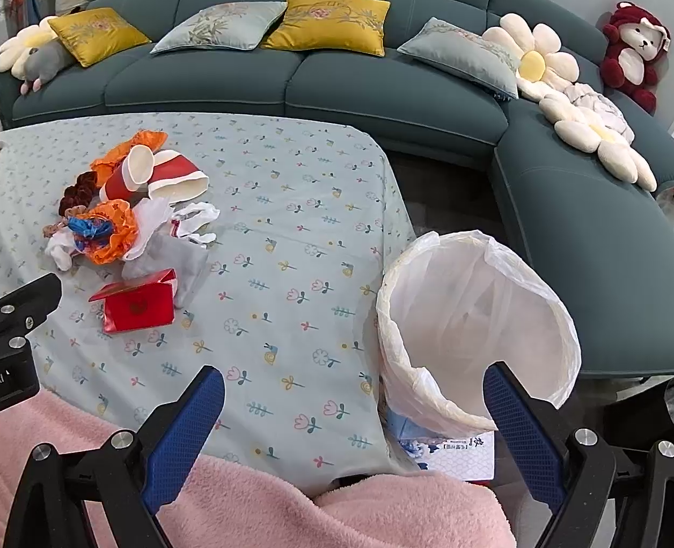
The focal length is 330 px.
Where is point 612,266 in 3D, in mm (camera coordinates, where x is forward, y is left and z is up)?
(522, -575, 18)

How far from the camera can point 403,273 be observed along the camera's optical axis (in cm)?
37.2

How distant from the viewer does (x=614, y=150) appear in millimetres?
698

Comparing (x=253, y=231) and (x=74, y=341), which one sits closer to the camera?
(x=74, y=341)

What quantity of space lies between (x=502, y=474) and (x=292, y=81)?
4.001 ft

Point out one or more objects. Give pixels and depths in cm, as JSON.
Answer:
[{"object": "lined bin", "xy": [466, 325], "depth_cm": 49.3}]

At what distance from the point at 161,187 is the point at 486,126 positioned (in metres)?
0.93

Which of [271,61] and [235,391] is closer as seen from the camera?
[235,391]

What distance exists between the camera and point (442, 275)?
44.9 cm

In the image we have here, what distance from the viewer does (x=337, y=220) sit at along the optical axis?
435 millimetres

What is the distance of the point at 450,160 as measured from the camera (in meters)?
1.04

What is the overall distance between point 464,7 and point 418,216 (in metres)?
1.03

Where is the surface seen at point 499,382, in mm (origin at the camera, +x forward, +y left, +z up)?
(96, -53, -36)

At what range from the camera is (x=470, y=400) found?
46.9 cm

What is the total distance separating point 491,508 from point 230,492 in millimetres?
194

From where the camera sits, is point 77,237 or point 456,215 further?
point 456,215

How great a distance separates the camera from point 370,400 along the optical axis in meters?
0.30

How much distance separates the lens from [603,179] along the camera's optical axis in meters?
0.69
